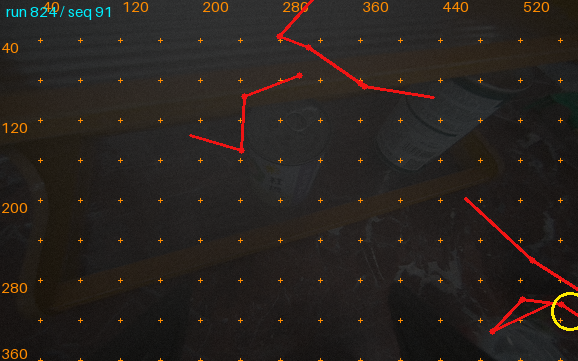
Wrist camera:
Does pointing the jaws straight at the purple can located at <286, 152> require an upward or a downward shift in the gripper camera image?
up
